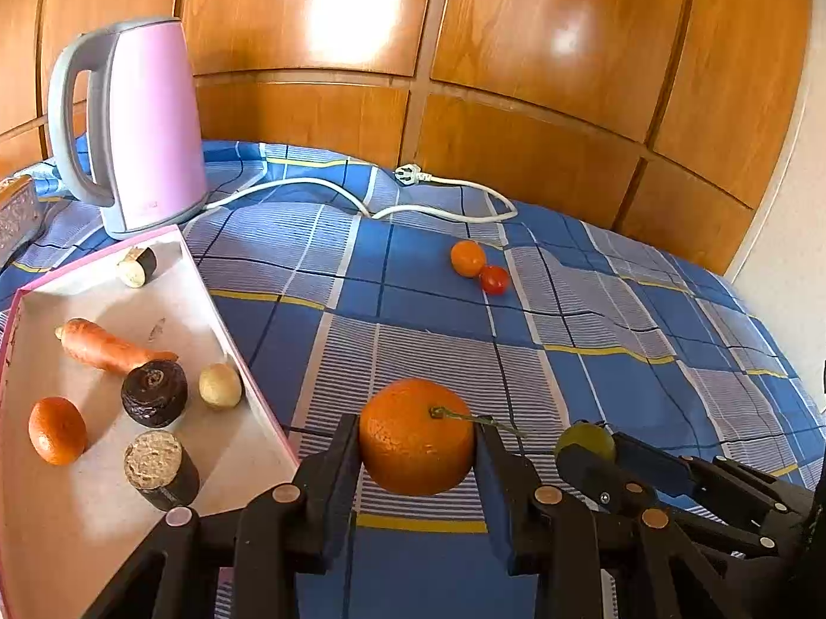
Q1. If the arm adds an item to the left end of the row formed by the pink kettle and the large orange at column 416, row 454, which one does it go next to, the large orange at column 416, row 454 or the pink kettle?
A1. the pink kettle

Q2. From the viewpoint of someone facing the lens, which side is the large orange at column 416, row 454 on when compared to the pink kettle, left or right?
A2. left

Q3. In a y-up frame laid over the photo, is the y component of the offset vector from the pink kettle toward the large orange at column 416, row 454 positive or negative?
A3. negative

